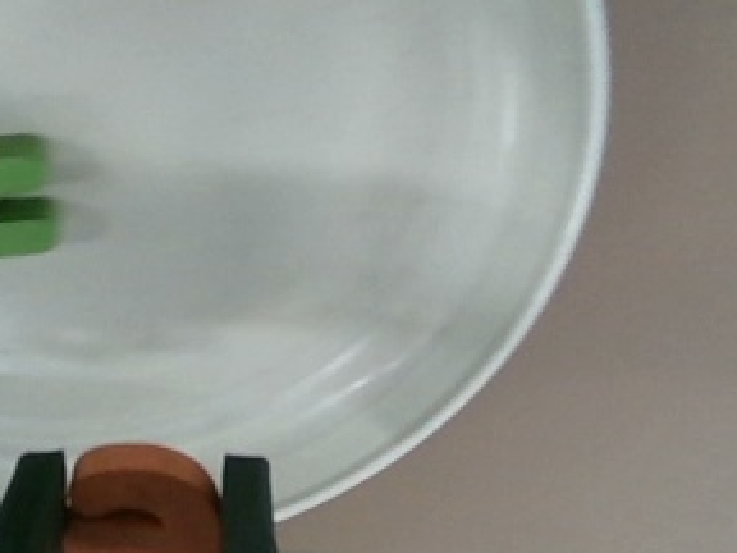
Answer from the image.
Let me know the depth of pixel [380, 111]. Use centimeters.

It's 19.4 centimeters away.

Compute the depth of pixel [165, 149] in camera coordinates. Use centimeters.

Close to 19.1 centimeters.

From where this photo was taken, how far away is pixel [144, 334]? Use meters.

About 0.216 meters.

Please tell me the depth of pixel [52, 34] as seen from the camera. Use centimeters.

Looks like 17.2 centimeters.

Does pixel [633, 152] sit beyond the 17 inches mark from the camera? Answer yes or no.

no

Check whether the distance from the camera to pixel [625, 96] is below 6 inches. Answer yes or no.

no

